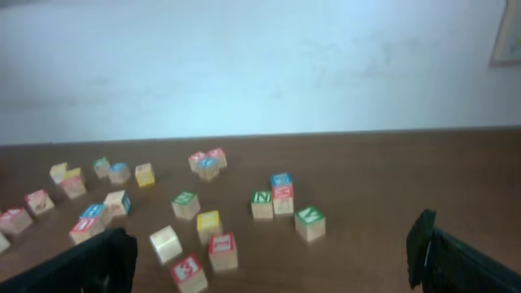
With only rightward moves allowed in the camera's view, which of the green-lettered cube located at (261, 198) or the pale picture cube located at (165, 242) should be moved to close the gap between them?
the pale picture cube
To push the pale picture cube located at (165, 242) away from the green-lettered cube located at (261, 198), which side of the pale picture cube located at (165, 242) does my hand go on, right or left, from the camera's view?
right
